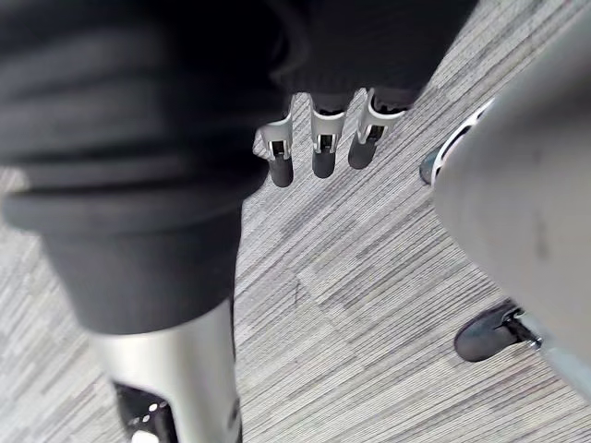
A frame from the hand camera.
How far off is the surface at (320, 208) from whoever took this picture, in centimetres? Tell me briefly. Looks like 60.9 centimetres.
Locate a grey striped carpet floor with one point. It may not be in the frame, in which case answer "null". (368, 278)
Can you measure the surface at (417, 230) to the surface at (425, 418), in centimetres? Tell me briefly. It's about 44.3 centimetres.
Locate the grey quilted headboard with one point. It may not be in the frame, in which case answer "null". null
